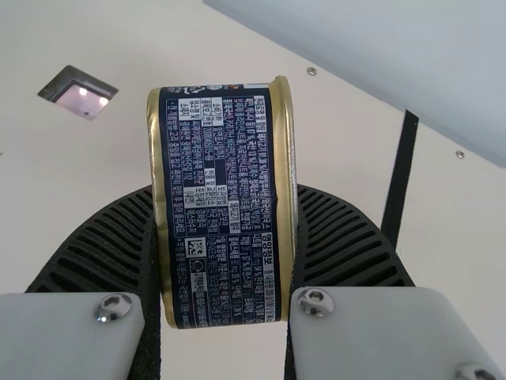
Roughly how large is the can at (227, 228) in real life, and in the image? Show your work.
Real size: about 7.7 cm
Edge pixels: (217, 85), (234, 324)
Apparent size = sqrt((234 - 217)^2 + (324 - 85)^2) = 240 px
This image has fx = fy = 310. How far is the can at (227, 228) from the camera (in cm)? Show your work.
Depth = focal length * real size / apparent size = 310 * 7.7 / 240 = 9.9 cm
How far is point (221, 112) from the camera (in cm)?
9.6
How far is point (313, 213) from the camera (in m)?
0.104
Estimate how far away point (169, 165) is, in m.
0.095
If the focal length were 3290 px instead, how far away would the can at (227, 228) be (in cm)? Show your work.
Depth = focal length * real size / apparent size = 3290 * 7.7 / 240 = 105.6 cm
